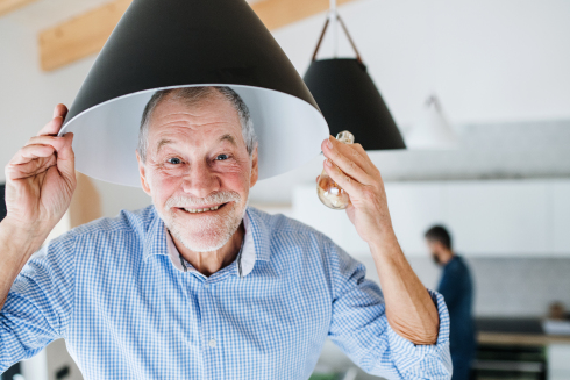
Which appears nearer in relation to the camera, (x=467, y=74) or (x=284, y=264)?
(x=284, y=264)

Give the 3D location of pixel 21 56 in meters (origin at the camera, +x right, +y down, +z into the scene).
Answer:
(-1.45, -0.74, 2.63)

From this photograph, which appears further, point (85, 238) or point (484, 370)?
point (484, 370)

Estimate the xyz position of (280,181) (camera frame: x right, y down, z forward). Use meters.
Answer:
(-0.05, -0.09, 5.27)

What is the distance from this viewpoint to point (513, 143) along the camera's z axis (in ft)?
15.5

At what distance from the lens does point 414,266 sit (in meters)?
5.04

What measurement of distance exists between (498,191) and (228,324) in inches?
149

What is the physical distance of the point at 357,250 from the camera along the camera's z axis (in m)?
4.60

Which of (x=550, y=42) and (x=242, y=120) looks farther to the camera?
(x=550, y=42)

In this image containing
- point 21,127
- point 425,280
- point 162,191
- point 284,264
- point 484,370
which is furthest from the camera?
point 425,280

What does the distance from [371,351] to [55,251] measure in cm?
75

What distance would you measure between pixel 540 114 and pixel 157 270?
4166 millimetres

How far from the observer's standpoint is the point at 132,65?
57cm

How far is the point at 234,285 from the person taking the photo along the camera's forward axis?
3.78 ft

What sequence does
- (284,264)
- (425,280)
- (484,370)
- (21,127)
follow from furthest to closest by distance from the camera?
(425,280) → (484,370) → (21,127) → (284,264)

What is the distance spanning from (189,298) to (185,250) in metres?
0.12

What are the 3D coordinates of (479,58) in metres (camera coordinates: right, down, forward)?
(1.70, -1.15, 4.37)

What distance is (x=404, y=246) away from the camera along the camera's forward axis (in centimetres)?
459

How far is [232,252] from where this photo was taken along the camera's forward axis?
124cm

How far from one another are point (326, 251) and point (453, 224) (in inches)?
136

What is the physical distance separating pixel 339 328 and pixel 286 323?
0.46 ft

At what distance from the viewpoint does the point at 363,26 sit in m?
4.40

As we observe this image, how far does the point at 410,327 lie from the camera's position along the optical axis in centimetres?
106
